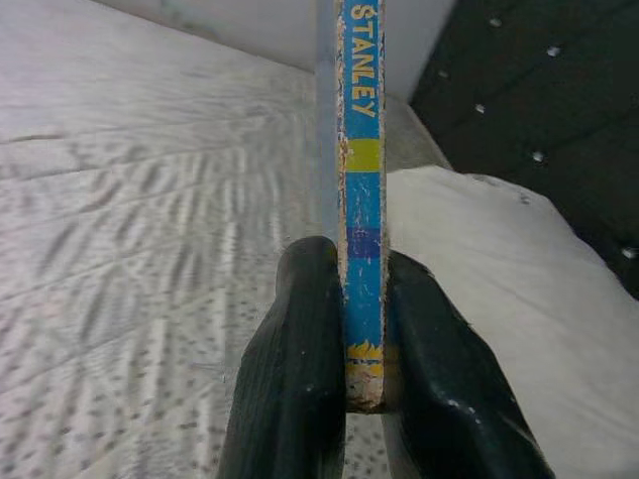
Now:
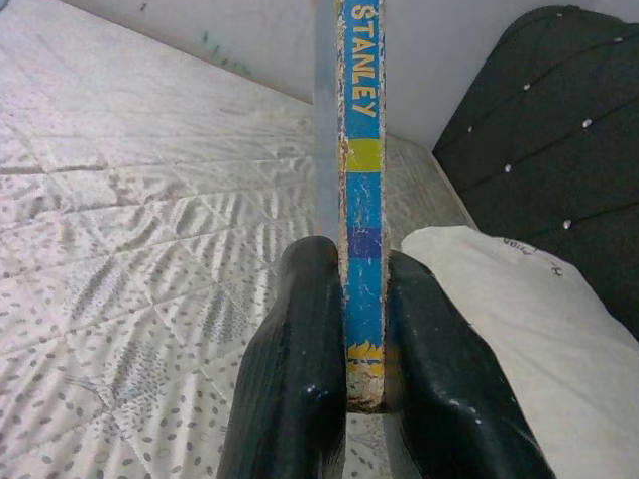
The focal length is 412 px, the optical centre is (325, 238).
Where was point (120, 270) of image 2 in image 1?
[83, 230]
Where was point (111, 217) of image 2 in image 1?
[72, 181]
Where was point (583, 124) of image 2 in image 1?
[551, 53]
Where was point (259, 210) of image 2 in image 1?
[227, 166]
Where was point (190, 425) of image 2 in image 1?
[159, 364]
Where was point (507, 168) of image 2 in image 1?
[478, 108]
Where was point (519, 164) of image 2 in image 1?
[490, 103]
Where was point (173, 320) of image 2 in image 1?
[139, 271]
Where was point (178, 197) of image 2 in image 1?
[141, 159]
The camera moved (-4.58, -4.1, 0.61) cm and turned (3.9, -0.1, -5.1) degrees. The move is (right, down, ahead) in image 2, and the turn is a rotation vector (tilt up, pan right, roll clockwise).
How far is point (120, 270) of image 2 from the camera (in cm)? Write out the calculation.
Match in image 1: (83, 230)
Lens distortion: small
Without the rotation = (83, 230) rotated by (-3.9, 0.1, 5.1) degrees = (85, 237)
Shift in x = 85 - 120 = -35 px
Pixels from centre = 85 - 325 = -240 px
Depth = (focal length * move right - pixels from centre * move ahead) / shift = (412 * (-4.58) - (-240) * 0.61) / (-35) = (-1886.96 - (-146.4)) / (-35) = -1740.56 / (-35) = 49.7 cm
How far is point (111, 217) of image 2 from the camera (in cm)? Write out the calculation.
Match in image 1: (72, 181)
Lens distortion: small
Without the rotation = (72, 181) rotated by (-3.9, 0.1, 5.1) degrees = (80, 187)
Shift in x = 80 - 111 = -31 px
Pixels from centre = 80 - 325 = -245 px
Depth = (focal length * move right - pixels from centre * move ahead) / shift = (412 * (-4.58) - (-245) * 0.61) / (-31) = (-1886.96 - (-149.45)) / (-31) = -1737.51 / (-31) = 56.0 cm
